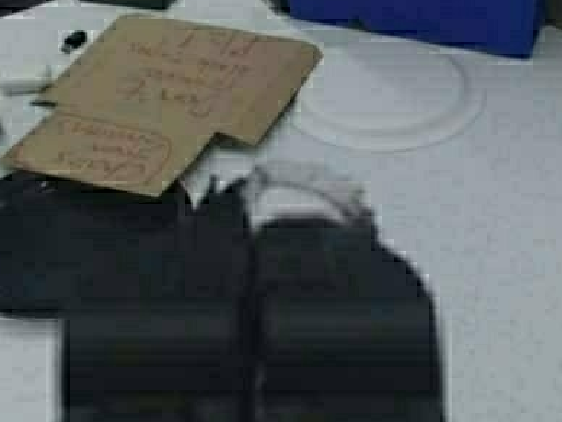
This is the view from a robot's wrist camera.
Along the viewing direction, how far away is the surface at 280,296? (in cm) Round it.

roughly 11 centimetres

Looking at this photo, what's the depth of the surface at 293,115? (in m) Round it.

roughly 0.94 metres

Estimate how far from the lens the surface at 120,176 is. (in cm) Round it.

roughly 86 centimetres

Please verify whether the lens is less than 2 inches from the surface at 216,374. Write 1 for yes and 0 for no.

0

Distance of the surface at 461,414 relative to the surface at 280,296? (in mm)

roughly 573 millimetres

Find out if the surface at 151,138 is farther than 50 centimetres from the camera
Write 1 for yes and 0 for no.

1

